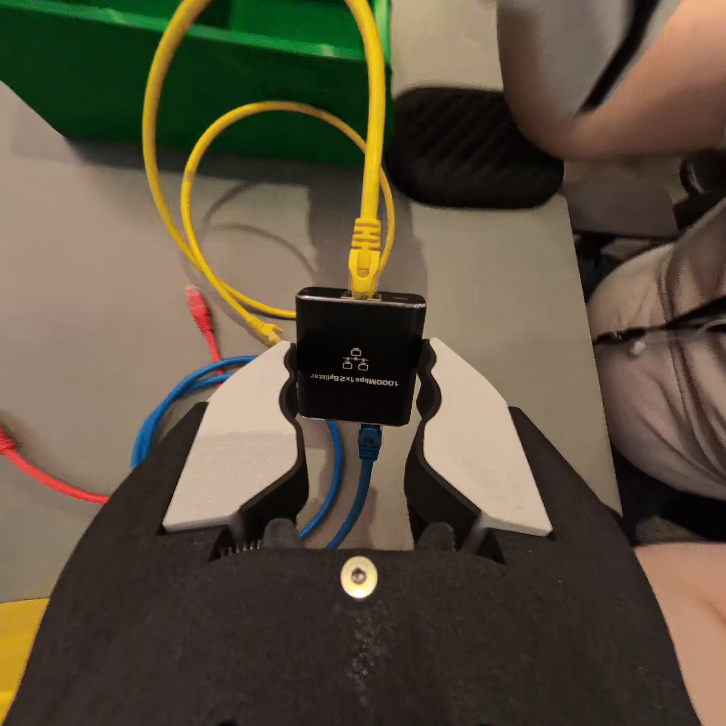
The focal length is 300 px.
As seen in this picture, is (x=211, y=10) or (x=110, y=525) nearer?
(x=110, y=525)

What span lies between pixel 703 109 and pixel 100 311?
497 mm

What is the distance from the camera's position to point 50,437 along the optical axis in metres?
0.225

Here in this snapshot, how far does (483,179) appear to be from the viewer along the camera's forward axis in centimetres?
29.2

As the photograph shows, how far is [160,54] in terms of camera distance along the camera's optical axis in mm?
147

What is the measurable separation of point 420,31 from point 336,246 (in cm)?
27.8

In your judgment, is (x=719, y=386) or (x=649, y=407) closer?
(x=719, y=386)

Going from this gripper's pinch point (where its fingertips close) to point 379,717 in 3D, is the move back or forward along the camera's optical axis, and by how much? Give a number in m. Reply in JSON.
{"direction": "back", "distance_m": 0.107}

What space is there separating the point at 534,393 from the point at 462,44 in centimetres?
39.1

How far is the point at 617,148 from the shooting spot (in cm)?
28.0

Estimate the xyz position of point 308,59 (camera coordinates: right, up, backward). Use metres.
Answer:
(-0.035, 0.196, -0.197)

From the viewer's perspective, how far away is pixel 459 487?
0.067 m

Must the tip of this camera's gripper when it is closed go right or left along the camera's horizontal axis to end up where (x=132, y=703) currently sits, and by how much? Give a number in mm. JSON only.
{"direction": "left", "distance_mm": 27}

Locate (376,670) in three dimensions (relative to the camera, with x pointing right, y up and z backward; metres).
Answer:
(0.002, -0.041, -0.040)

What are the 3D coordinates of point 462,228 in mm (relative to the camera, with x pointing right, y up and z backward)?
(98, 134, -302)

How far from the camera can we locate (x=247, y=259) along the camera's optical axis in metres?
0.268

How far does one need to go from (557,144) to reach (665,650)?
374 millimetres

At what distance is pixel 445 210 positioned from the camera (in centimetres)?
30.2

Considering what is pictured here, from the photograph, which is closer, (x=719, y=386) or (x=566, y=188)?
(x=719, y=386)

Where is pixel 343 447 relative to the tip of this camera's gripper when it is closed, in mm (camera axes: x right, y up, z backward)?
(-15, -78, -109)

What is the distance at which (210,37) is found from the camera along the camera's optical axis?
0.602ft

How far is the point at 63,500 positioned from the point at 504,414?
301mm

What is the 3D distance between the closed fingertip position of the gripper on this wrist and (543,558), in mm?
104

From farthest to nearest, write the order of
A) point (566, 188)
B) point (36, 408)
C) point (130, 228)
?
point (566, 188), point (130, 228), point (36, 408)

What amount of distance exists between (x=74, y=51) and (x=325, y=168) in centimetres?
17.7

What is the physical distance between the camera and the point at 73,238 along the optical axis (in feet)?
0.822

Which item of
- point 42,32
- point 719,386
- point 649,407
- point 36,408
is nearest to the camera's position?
point 42,32
